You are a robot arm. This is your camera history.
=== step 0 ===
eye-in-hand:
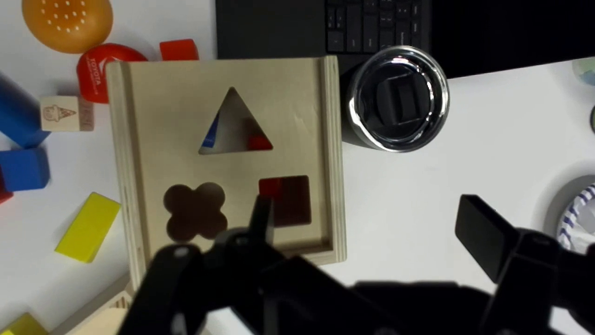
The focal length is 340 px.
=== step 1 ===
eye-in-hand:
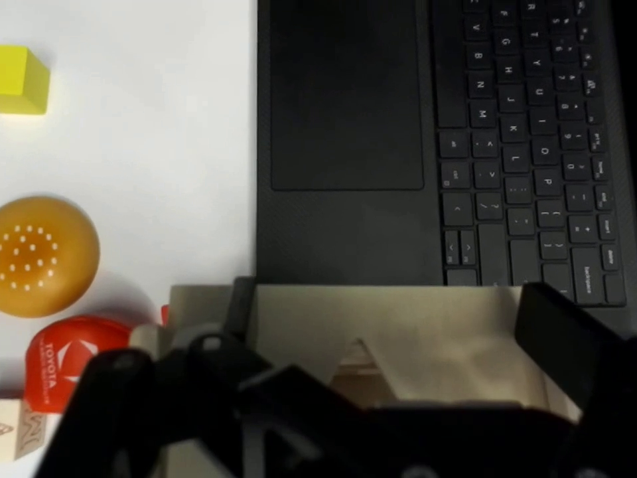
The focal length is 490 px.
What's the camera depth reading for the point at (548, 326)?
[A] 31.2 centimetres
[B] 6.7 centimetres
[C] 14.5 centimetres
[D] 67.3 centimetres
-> [C] 14.5 centimetres
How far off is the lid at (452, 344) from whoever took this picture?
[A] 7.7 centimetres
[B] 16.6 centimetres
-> [B] 16.6 centimetres
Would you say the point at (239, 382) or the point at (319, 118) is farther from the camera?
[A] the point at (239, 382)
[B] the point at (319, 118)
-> [B] the point at (319, 118)
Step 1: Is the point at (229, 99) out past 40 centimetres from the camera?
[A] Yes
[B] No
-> [B] No
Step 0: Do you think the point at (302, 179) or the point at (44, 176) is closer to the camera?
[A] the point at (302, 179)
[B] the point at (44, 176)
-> [A] the point at (302, 179)
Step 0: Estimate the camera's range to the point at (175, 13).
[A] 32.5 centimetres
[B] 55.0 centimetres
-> [A] 32.5 centimetres
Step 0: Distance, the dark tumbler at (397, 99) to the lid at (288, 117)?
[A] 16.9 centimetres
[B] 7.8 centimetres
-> [B] 7.8 centimetres
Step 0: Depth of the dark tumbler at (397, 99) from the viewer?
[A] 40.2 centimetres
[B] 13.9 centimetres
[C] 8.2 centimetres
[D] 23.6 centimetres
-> [D] 23.6 centimetres
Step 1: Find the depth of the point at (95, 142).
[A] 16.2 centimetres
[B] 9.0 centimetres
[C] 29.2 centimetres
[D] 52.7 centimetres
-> [C] 29.2 centimetres
